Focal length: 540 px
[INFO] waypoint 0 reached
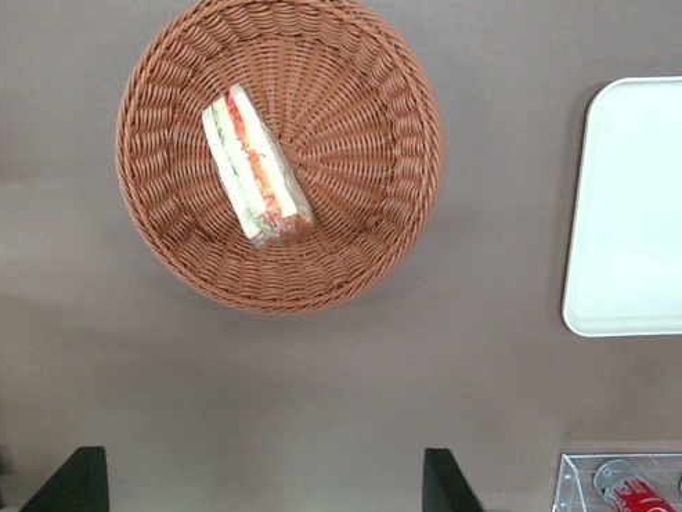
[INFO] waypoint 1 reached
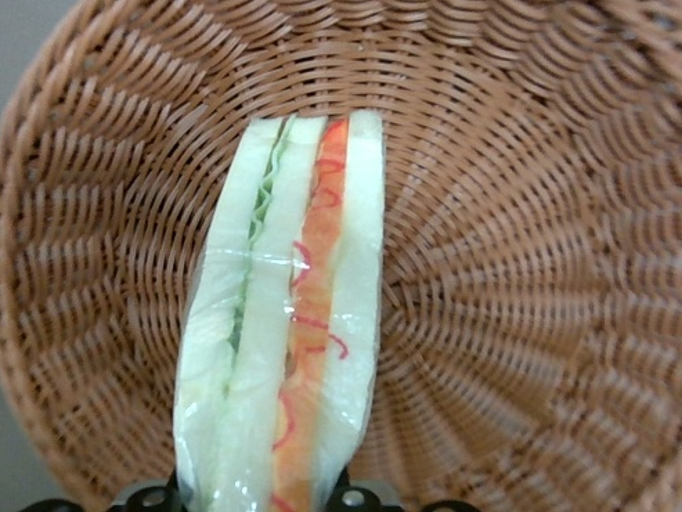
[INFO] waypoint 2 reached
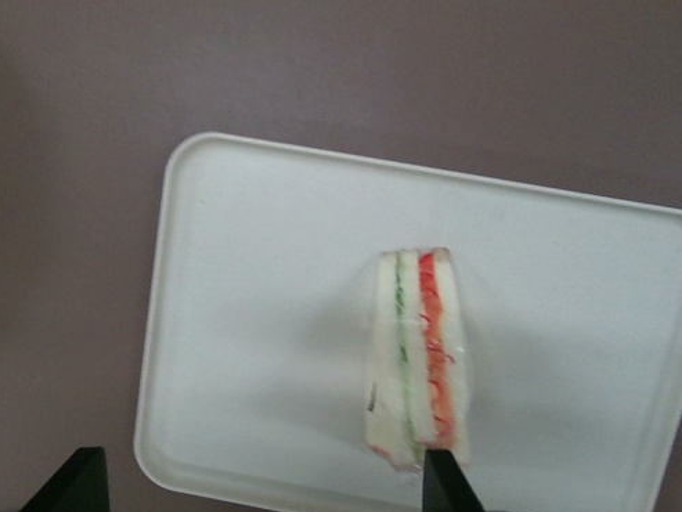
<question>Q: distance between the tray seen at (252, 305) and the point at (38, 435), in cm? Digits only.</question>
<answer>20.3</answer>
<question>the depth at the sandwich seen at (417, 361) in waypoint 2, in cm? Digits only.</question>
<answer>31.7</answer>
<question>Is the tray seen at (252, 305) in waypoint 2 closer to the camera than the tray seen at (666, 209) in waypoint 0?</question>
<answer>yes</answer>
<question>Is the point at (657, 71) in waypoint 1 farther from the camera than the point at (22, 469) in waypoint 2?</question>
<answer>no</answer>
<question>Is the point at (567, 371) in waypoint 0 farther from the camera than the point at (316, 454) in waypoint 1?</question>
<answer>yes</answer>
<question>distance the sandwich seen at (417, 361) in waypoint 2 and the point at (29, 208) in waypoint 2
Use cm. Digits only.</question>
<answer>29.6</answer>
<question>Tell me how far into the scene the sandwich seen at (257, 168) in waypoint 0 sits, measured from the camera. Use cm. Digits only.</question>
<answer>44.1</answer>
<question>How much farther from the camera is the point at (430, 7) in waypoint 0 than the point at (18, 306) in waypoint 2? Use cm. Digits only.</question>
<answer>12.1</answer>
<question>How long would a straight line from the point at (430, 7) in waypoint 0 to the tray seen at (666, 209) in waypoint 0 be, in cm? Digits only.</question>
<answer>31.6</answer>
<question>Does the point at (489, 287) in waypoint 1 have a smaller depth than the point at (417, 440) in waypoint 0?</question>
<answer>yes</answer>
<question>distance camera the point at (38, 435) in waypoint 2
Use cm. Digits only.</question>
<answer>39.8</answer>
